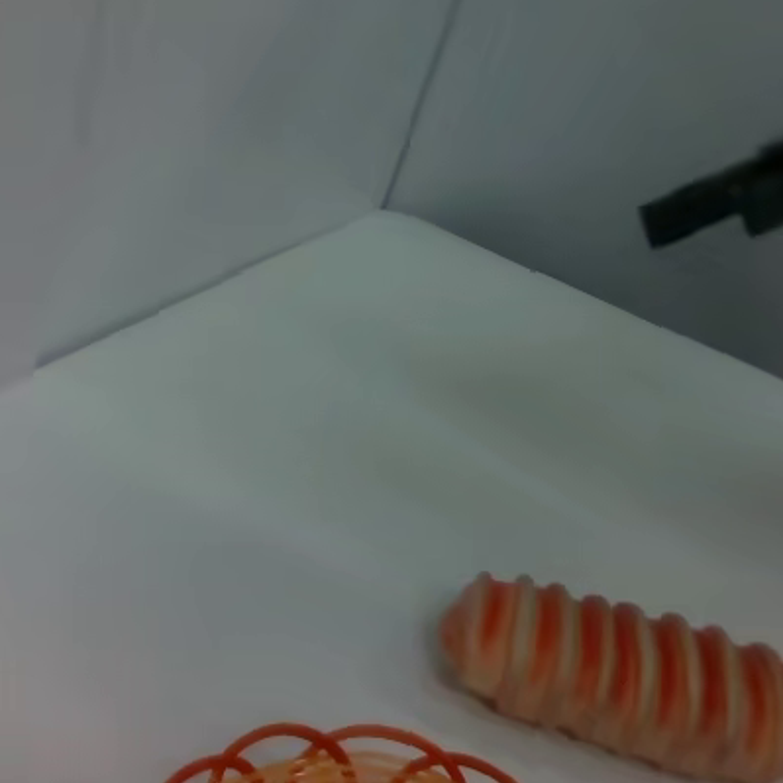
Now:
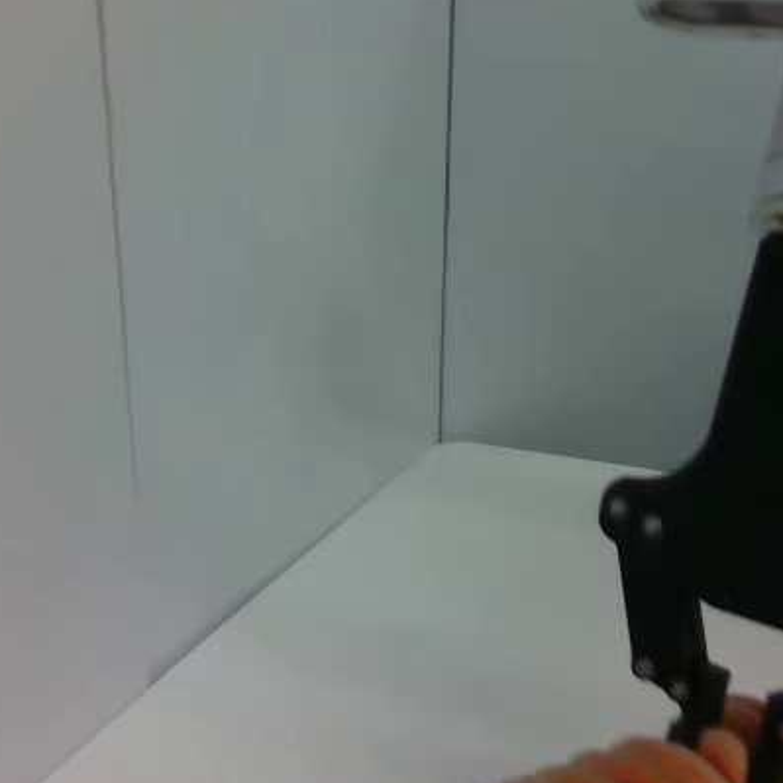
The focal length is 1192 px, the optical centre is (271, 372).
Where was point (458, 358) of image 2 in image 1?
[427, 126]
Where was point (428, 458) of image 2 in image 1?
[367, 221]
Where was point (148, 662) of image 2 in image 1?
[39, 344]
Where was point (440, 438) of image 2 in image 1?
[385, 203]
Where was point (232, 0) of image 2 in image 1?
out of view
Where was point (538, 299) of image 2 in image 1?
[528, 86]
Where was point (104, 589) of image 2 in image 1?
[12, 256]
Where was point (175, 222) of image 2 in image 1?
out of view
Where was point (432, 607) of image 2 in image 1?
[337, 366]
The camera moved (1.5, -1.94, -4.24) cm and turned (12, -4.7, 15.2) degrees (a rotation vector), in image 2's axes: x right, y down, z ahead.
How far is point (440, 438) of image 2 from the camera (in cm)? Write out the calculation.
Same point in image 1: (385, 203)
Lens distortion: small
With the camera's turn undone = (385, 203) rotated by (-12, 4.7, -15.2) degrees = (467, 414)
Parallax in x = 467 - 440 = 27 px
Pixels from centre = 467 - 271 = 196 px
Depth = (focal length * move right - pixels from centre * move ahead) / parallax = (1192 * 1.5 - 196 * (-4.24)) / 27 = (1788 - (-831.04)) / 27 = 2619.04 / 27 = 97.0 cm
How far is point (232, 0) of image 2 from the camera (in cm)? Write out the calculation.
Same point in image 1: out of view, so can't triangulate
Estimated depth ~ 63.1 cm
